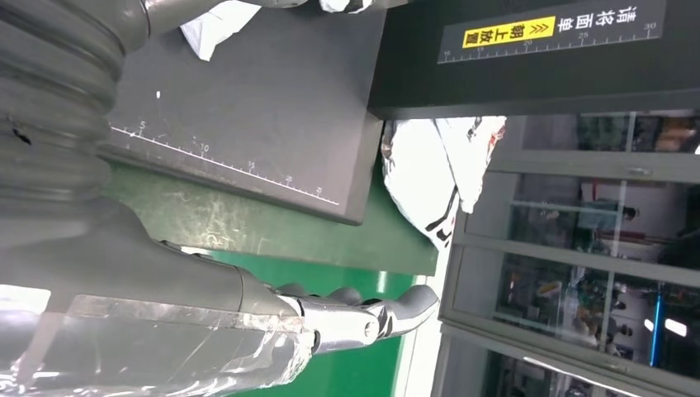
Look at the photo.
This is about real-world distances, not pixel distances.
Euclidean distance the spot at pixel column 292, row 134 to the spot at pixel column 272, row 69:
6.4 cm
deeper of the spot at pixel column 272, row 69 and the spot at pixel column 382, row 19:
the spot at pixel column 382, row 19
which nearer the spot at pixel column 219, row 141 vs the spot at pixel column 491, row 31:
the spot at pixel column 219, row 141
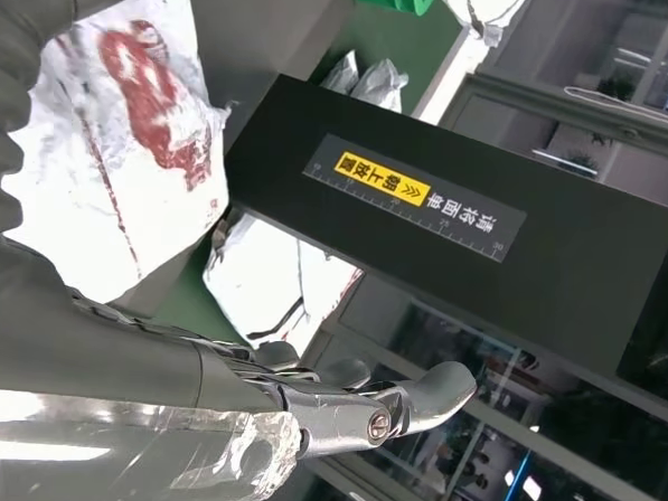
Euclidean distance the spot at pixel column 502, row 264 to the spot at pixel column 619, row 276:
8.3 cm
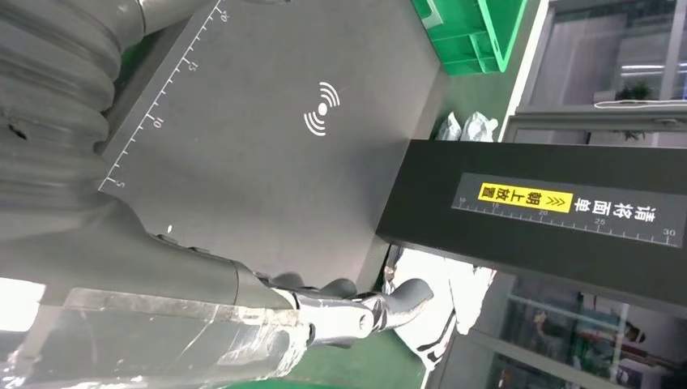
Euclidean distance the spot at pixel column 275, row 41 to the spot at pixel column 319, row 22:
6.5 cm
